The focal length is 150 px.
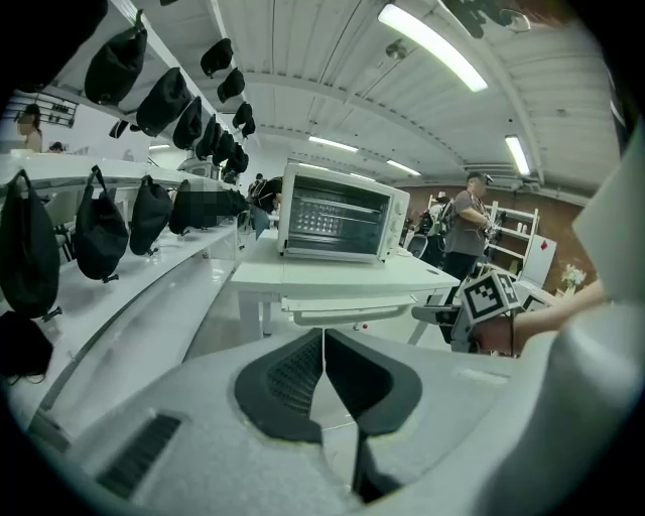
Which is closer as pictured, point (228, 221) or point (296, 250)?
point (296, 250)

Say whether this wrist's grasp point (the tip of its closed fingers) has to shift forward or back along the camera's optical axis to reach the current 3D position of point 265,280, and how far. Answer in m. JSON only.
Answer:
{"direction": "forward", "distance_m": 0.202}

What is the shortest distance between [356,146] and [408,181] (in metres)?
2.31

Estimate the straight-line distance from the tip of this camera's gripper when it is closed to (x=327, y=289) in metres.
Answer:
0.23

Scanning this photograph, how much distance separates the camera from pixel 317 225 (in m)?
0.47

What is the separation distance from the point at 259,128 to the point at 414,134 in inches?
141.08

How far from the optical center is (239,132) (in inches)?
48.02

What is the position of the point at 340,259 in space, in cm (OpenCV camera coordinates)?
(6.2, 1.6, 50.9)

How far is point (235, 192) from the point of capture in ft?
4.12

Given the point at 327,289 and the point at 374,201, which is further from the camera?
the point at 374,201

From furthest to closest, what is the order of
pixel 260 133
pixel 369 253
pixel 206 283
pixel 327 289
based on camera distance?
pixel 260 133 → pixel 206 283 → pixel 369 253 → pixel 327 289

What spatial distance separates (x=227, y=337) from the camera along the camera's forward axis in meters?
0.92

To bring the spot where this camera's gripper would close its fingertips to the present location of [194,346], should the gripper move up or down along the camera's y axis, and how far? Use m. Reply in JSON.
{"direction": "down", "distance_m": 0.568}

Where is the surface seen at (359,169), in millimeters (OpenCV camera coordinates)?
(1302, -2943, 4785)

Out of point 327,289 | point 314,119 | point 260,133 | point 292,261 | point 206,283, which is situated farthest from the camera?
point 260,133

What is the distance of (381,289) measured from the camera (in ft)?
1.26

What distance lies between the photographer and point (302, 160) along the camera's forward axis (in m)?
4.55

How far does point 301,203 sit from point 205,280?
1351 millimetres

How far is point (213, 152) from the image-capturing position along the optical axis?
0.68 m

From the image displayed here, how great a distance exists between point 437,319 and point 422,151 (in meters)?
4.42

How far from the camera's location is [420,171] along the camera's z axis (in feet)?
13.79

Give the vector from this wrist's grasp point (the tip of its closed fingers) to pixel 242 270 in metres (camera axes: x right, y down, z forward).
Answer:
(-0.195, -0.016, 0.226)

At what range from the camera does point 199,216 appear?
1.988 feet

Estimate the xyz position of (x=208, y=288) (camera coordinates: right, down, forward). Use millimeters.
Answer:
(-986, 296, 1131)

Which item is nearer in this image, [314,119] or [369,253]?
[369,253]

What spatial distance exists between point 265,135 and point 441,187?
17.268ft

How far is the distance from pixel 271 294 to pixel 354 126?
3.87 m
